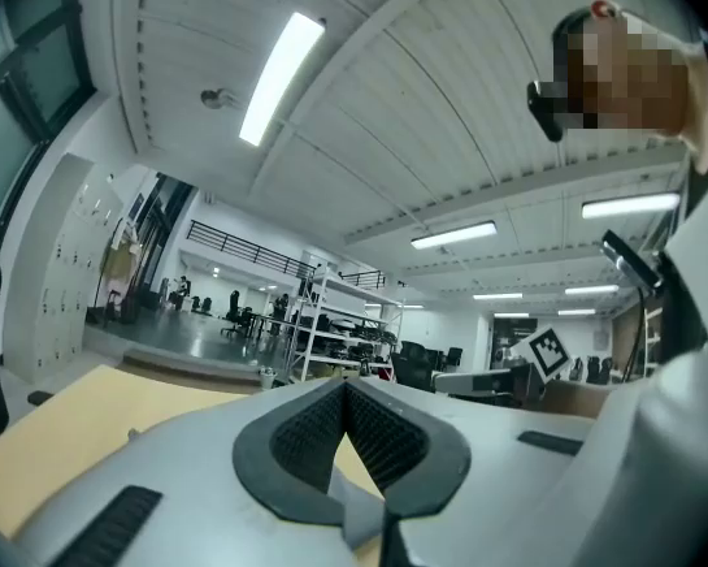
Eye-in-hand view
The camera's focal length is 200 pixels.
**Question:** How much distance separates the camera from the surface at column 491, row 129?
**Answer:** approximately 1.24 m

**Question:** Which one is more in the foreground, the surface at column 315, row 164 or the surface at column 403, row 108?
**Answer:** the surface at column 403, row 108

**Question:** What's the distance to the surface at column 315, row 109 from the camera position?
**Answer:** approximately 1.40 m

**Question:** distance from the surface at column 361, row 349 to the surface at column 454, row 202?
**Answer:** approximately 2.71 m

**Question:** Estimate the camera's range to the surface at column 485, row 217.
**Answer:** approximately 2.37 m

